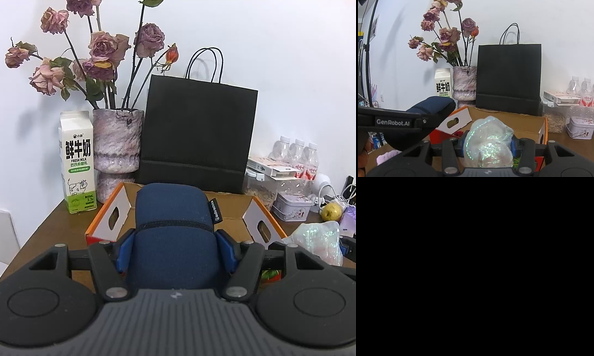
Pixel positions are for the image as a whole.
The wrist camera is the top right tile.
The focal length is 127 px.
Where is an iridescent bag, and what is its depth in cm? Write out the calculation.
Position in the image: (490, 142)
Edges: (464, 141), (511, 142)
Size in pixels = √((511 − 464)² + (142 − 141)²) = 47 px
True size ≈ 3.9 cm
Depth = focal length × true size / size in pixels = 127 × 3.9 / 47 = 10.5 cm
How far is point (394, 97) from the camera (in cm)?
95.8
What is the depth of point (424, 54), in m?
0.428
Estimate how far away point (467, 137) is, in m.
0.103
